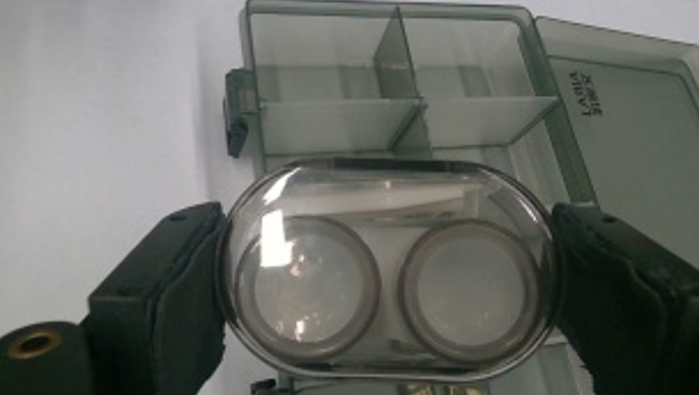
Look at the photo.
1. Does the point at (67, 239) appear closer to the camera than the point at (529, 26) in this picture?
Yes
2. Camera-to-point at (219, 138) range, in inches? Digits only.
8.5
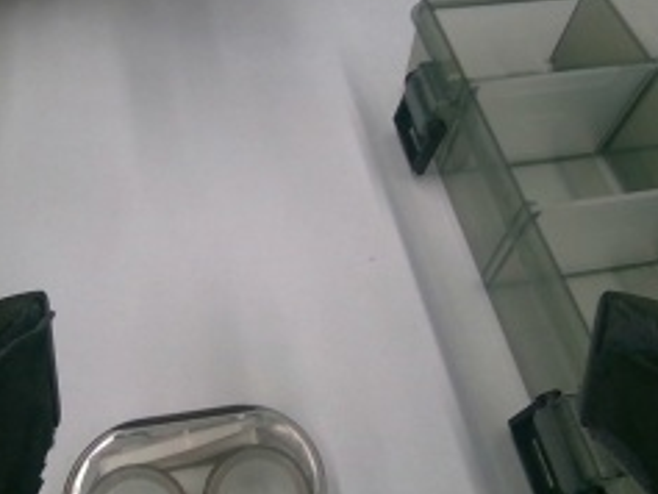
3. Does the point at (90, 331) appear closer to the camera than the point at (556, 276) in this picture?
No
4. Camera-to-point at (367, 314) range, in inches? Digits only.
7.6
